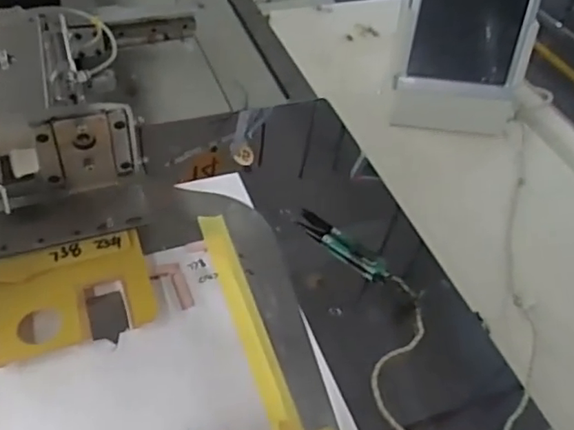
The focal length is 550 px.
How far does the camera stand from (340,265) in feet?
1.746

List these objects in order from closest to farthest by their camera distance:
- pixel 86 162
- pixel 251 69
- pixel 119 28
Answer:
pixel 86 162 < pixel 119 28 < pixel 251 69

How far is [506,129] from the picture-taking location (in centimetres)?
71.6

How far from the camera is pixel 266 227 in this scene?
0.552 meters

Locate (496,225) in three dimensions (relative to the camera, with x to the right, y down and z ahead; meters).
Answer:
(0.230, 0.011, 0.617)

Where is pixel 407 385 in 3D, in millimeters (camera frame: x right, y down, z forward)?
(99, 140, 465)

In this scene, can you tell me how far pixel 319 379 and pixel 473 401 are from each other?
0.412 feet

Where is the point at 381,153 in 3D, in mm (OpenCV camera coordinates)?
(115, -76, 672)

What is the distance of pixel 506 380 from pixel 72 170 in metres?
0.420

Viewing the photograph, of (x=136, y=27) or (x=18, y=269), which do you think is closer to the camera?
(x=18, y=269)

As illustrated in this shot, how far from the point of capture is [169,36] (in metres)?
0.693

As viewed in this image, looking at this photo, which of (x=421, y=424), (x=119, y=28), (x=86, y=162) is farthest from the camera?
(x=119, y=28)

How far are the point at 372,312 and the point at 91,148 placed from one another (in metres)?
0.291

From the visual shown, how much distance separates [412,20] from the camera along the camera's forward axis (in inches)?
25.67

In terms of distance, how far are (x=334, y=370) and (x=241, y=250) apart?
141 millimetres

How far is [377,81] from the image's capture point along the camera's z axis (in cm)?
74.3

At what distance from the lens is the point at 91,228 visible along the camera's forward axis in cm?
49.0

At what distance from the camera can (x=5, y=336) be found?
1.418ft

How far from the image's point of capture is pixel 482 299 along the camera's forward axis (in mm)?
556

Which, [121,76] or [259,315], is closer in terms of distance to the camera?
[259,315]

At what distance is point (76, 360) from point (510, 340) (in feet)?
1.245

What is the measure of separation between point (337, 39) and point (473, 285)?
438mm

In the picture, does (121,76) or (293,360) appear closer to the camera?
(293,360)
